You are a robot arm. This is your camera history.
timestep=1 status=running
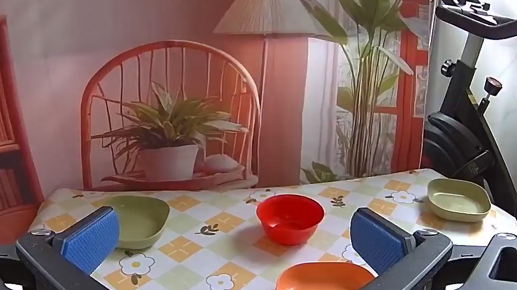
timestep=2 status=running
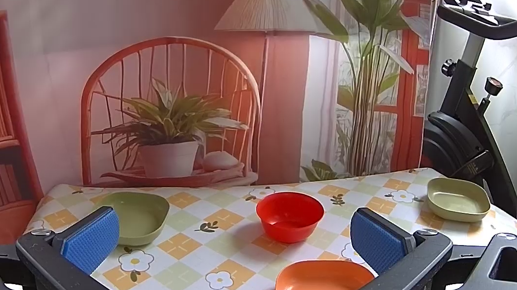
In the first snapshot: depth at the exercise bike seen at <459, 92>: 38.0 inches
